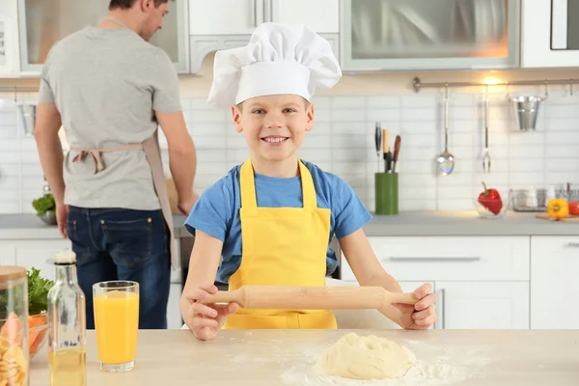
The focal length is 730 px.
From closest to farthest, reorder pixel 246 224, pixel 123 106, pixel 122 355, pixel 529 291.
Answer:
pixel 122 355 → pixel 246 224 → pixel 123 106 → pixel 529 291

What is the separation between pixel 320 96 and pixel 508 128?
79cm

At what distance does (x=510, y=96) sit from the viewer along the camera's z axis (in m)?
3.02

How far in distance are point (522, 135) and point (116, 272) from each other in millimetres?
1766

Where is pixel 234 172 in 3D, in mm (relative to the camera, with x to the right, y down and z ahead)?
(-119, -45, 1574)

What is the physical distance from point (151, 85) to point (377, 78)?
122 centimetres

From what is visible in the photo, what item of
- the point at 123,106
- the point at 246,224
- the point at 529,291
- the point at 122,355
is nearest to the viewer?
the point at 122,355

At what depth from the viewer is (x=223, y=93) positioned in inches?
60.9

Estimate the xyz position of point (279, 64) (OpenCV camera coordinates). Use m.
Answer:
(-0.02, -0.26, 1.48)

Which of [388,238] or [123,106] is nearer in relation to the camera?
[123,106]

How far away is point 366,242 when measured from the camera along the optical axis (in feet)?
5.20

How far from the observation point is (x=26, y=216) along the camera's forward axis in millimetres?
3033

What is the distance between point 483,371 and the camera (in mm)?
1054

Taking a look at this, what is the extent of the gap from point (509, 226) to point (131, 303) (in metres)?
1.80

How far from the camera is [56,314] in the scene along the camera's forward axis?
0.93 meters

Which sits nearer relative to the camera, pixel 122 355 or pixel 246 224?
pixel 122 355

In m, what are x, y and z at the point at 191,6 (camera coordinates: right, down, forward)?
(-0.37, -0.70, 2.76)

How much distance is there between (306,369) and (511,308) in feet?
5.66

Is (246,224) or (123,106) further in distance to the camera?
(123,106)

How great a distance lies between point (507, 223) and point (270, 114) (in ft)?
4.62

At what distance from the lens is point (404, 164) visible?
10.2 feet

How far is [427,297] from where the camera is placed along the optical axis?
1254 millimetres

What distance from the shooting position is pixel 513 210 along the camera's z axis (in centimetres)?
301
